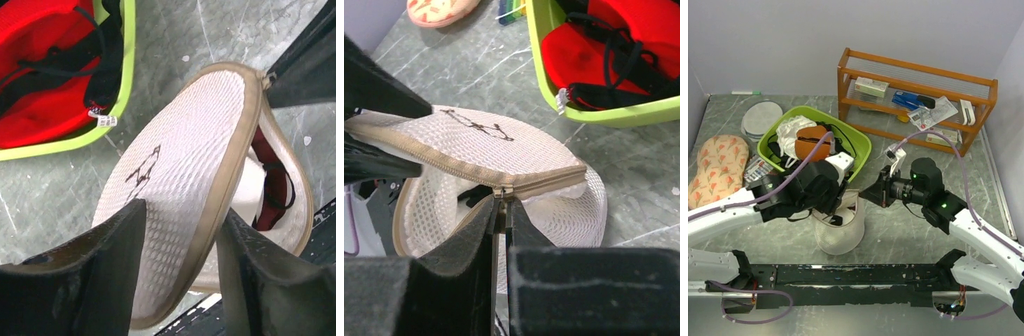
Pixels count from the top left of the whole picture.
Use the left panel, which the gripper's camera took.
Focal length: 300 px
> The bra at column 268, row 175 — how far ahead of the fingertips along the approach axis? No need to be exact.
The bra at column 268, row 175: 3 cm.
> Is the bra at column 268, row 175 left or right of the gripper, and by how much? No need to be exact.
5 cm right, approximately.
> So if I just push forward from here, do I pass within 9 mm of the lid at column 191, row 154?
Nope
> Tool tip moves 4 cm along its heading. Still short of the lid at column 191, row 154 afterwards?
Nope
